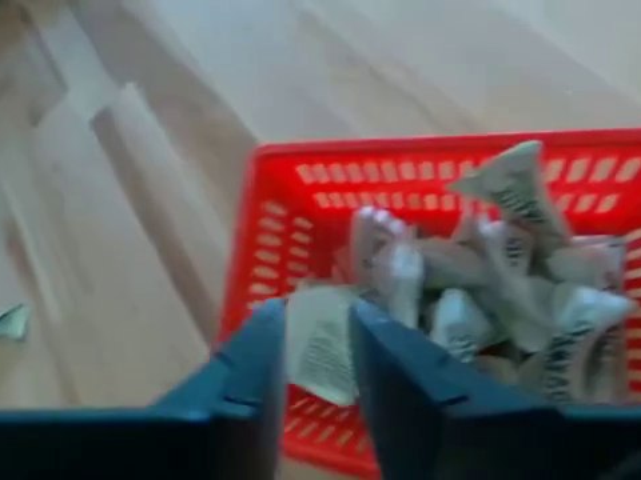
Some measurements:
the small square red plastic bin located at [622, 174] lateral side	Right
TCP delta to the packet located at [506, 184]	Right: 2.6 inches, up: 0.9 inches, forward: 1.9 inches
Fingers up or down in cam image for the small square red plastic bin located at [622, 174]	Up
